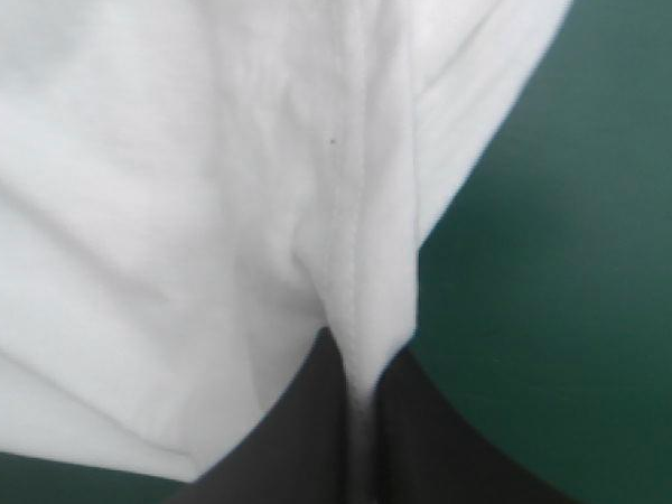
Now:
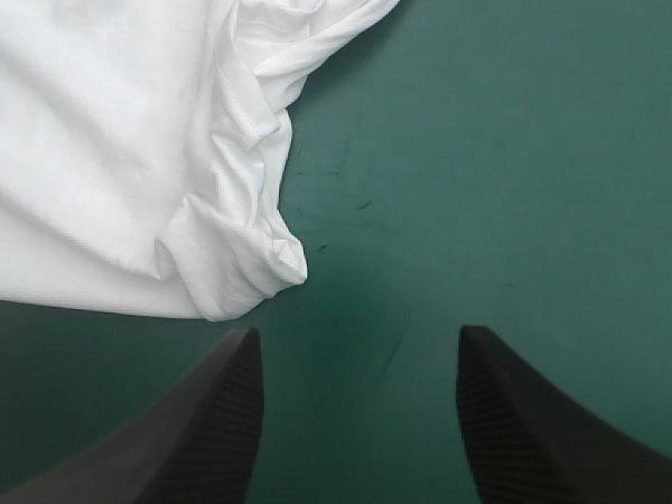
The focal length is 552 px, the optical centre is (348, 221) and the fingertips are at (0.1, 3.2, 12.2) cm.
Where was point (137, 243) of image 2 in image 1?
[166, 405]
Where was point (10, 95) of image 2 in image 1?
out of view
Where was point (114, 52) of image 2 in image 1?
[85, 122]
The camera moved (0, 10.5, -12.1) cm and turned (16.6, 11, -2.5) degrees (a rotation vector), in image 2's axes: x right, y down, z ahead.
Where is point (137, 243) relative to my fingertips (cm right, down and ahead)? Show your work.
Match in image 1: (166, 405)
Lens distortion: small
Corrected for the turn = (166, 405) rotated by (-16.6, -11, 2.5) degrees = (-20, 626)
Disparity in y = 626 - 243 = 383 px
Pixels from centre = 626 - 221 = 405 px
Depth = (focal length · move down - pixels from centre · move ahead) / disparity = (552 · 10.5 - 405 · (-12.1)) / 383 = (5796 - (-4900.5)) / 383 = 10696.5 / 383 = 27.9 cm
Right of the camera = (x - centre x) · depth / focal length = (137 - 348) · 27.9 / 552 = -10.7 cm
Down from the camera = (y - centre y) · depth / focal length = (243 - 221) · 27.9 / 552 = 1.1 cm
Offset = (right, down, depth) - fingertips = (-10.7, 1.1, 27.9) - (0.1, 3.2, 12.2) = (-10.8, -2.1, 15.7) cm
Would closing now pinch that exact spot? no
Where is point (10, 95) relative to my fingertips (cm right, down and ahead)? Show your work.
Match in image 1: out of view, so can't triangulate
Estimated depth ≈ 28.7 cm
Right of the camera ≈ -17.3 cm
Down from the camera ≈ -6.5 cm
Offset = (right, down, depth) - fingertips = (-17.3, -6.5, 28.7) - (0.1, 3.2, 12.2) = (-17.4, -9.7, 16.5) cm
Would closing now pinch that exact spot? no
